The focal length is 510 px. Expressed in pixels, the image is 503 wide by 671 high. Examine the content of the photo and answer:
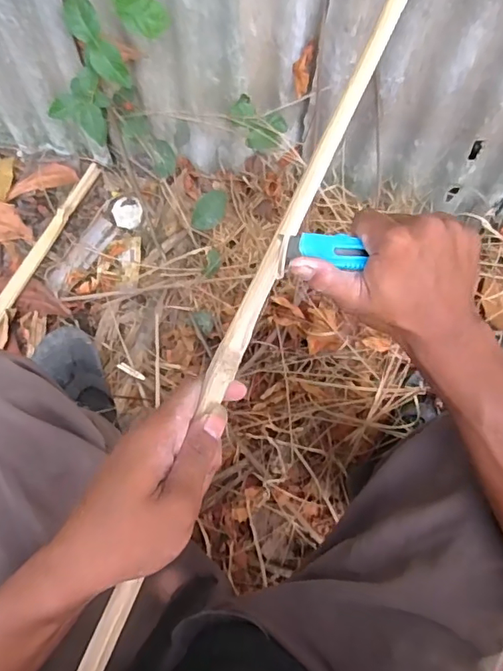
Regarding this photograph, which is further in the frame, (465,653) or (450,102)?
(450,102)

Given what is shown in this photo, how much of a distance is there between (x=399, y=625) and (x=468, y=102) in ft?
2.21

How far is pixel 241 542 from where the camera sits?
0.76m

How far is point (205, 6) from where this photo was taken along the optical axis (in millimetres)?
695

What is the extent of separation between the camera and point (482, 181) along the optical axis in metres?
0.85

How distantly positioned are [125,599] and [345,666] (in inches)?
9.58

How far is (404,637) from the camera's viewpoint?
0.39 metres

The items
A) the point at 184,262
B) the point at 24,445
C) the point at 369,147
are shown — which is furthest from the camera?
the point at 184,262

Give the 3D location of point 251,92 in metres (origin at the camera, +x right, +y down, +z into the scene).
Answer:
(-0.001, -0.377, 0.803)

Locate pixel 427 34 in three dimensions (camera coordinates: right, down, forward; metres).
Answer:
(0.217, -0.371, 0.645)

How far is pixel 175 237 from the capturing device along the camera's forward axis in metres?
0.92

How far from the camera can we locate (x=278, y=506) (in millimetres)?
751

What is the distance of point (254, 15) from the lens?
70.5cm

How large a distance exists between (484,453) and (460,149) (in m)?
0.62

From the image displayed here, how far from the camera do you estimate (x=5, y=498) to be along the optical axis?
1.230 ft

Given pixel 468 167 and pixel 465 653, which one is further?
pixel 468 167

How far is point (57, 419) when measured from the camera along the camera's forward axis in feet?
1.35

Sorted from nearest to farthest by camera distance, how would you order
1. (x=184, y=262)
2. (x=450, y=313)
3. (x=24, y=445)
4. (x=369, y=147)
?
(x=450, y=313), (x=24, y=445), (x=369, y=147), (x=184, y=262)

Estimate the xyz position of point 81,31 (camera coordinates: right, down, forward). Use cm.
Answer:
(-22.8, -40.5, 68.6)

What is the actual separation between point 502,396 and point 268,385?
0.51 m

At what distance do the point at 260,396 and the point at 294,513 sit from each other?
186 mm

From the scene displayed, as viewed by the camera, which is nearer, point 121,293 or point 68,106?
point 68,106

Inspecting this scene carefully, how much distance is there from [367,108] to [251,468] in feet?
1.83
